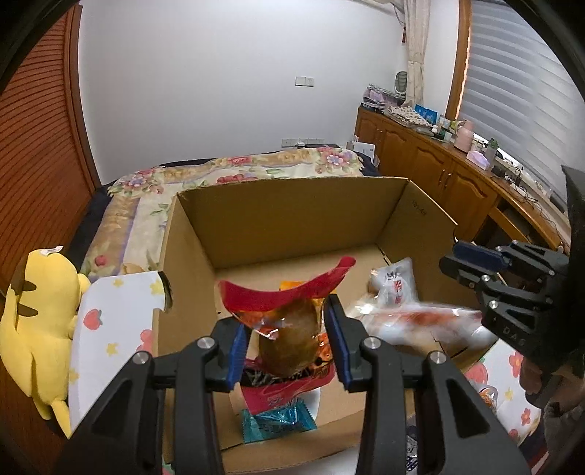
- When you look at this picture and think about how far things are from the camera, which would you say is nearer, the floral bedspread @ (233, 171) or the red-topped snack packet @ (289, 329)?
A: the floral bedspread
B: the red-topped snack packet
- B
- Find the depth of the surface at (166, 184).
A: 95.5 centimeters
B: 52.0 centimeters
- A
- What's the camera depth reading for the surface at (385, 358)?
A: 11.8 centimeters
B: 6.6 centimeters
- B
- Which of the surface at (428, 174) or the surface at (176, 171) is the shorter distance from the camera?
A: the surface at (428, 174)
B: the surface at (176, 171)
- B
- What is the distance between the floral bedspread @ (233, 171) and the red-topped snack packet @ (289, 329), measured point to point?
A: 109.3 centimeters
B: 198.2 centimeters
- A
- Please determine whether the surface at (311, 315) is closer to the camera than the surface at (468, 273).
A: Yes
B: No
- A
